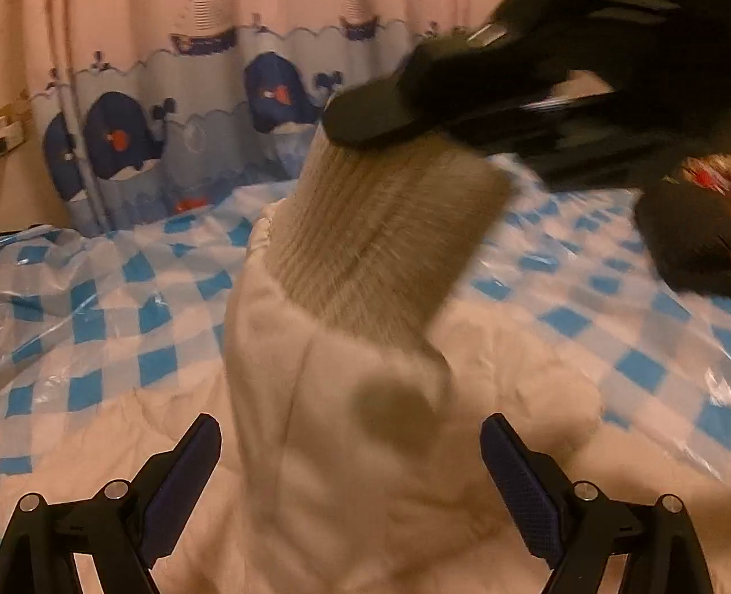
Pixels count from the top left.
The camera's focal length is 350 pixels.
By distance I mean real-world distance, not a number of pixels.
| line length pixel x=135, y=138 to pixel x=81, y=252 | 15.4 inches |
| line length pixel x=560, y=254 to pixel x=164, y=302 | 24.6 inches |
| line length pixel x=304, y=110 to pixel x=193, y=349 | 26.3 inches |
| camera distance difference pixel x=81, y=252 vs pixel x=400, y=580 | 11.7 inches |
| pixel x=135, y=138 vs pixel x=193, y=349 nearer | pixel x=193, y=349 |
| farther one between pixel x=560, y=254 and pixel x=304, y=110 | pixel x=304, y=110 |
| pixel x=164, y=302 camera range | 18.0 inches |
